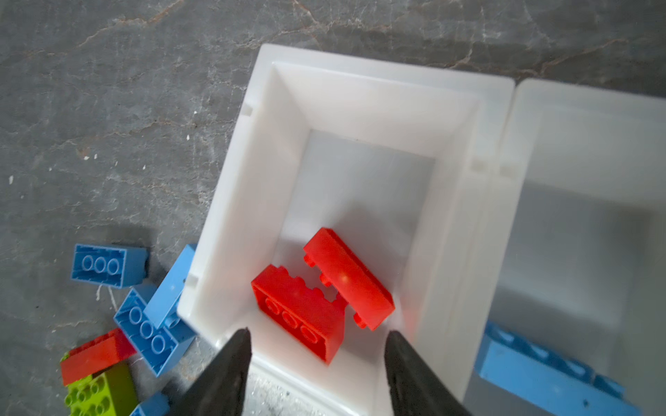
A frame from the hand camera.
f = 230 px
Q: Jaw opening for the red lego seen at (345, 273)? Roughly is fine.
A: 22 millimetres
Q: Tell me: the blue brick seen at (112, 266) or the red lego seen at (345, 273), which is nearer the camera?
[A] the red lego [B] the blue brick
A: [A]
